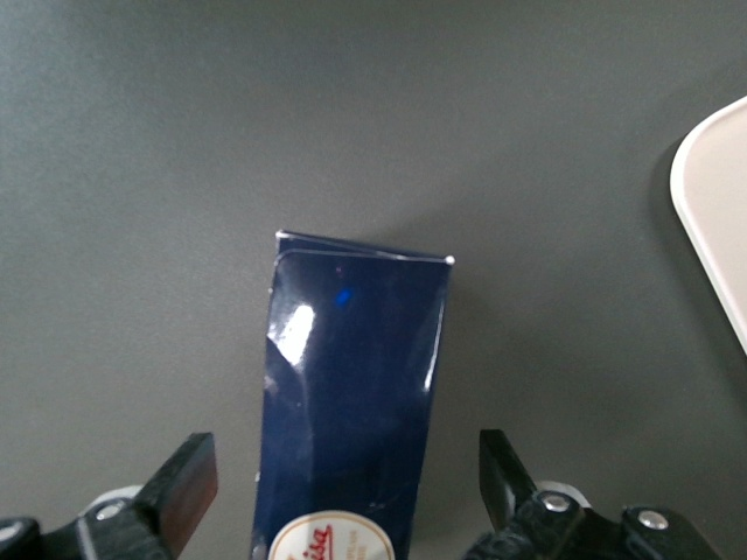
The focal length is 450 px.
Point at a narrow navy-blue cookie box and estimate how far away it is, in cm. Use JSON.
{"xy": [356, 309], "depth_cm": 10.8}
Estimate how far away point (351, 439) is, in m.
0.108
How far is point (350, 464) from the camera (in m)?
0.107
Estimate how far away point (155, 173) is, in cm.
22.0
